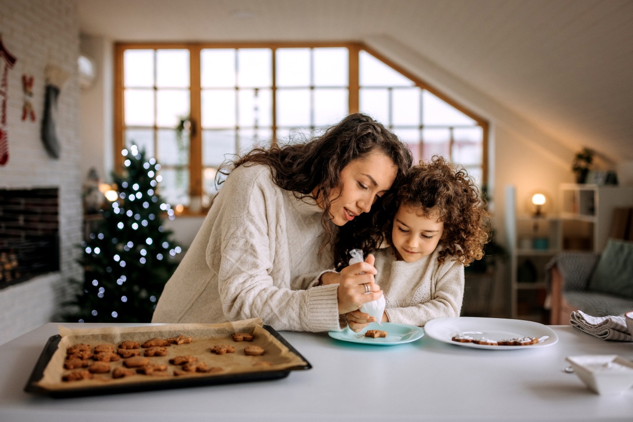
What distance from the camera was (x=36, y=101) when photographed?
391 cm

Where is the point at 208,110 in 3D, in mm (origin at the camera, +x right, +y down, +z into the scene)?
(-1126, -1044, 5867)

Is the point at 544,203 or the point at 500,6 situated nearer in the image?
the point at 500,6

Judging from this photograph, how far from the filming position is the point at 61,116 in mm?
4285

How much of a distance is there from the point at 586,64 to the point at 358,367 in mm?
3175

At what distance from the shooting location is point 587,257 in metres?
4.44

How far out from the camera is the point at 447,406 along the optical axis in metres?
0.91

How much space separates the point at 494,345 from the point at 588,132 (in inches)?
164

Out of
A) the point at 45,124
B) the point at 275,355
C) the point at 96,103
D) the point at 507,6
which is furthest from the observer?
the point at 96,103

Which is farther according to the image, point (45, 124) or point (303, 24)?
point (303, 24)

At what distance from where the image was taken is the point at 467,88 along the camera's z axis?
5543 mm

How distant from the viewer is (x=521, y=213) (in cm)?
567

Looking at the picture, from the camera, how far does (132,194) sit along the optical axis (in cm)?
428

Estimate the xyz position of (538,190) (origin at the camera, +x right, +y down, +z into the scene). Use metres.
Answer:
(2.19, -0.21, 5.57)

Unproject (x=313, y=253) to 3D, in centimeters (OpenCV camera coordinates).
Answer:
(-1, 13, 173)

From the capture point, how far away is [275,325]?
1342 mm

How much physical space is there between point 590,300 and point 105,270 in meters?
3.51

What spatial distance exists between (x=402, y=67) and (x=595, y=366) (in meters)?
5.10

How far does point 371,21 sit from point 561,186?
2.53m

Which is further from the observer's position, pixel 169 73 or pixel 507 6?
pixel 169 73

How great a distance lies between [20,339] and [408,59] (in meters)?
4.88

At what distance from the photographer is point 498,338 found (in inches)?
53.5

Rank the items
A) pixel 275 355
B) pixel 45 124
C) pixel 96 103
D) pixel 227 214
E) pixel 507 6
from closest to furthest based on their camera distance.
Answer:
1. pixel 275 355
2. pixel 227 214
3. pixel 507 6
4. pixel 45 124
5. pixel 96 103
